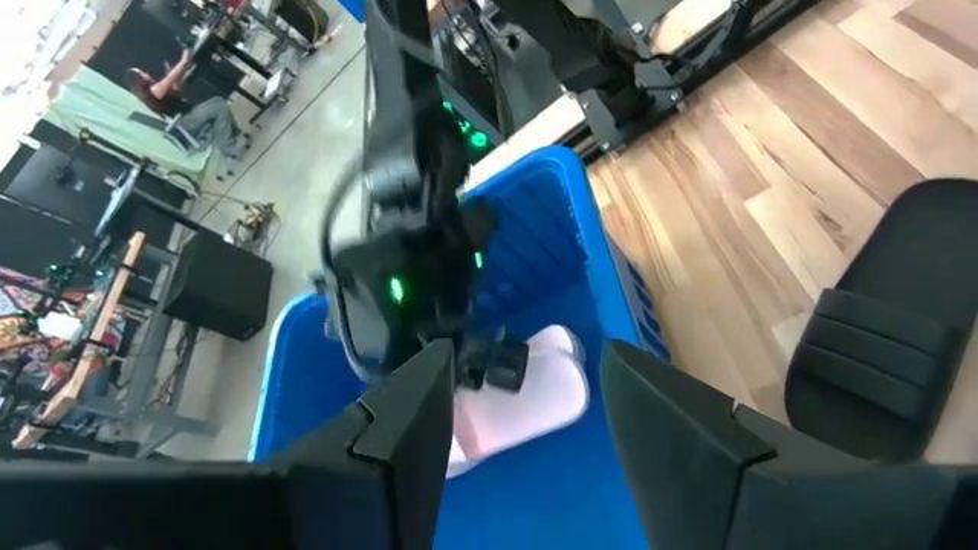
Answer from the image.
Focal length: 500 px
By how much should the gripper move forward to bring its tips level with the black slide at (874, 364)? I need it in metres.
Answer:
about 0.224 metres
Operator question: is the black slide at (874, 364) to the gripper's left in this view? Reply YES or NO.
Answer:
NO
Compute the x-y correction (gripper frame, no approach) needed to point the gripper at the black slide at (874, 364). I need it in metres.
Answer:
right by 0.273 metres, then down by 0.128 metres
